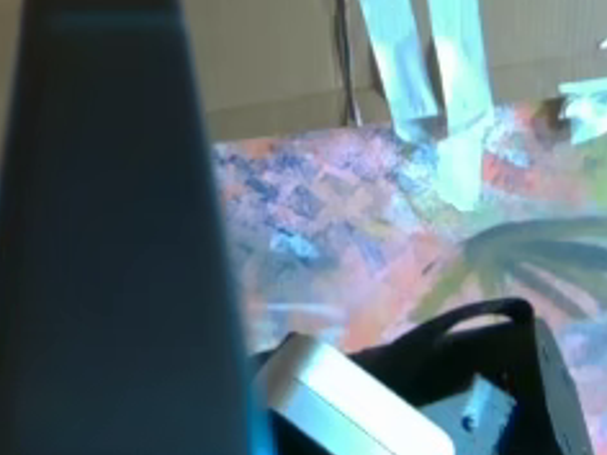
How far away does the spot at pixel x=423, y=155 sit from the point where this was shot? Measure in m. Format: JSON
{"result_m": 1.069}

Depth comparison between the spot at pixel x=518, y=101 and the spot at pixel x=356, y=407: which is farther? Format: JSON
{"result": "spot at pixel x=518, y=101"}

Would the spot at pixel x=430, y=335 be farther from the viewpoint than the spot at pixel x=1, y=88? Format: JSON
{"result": false}

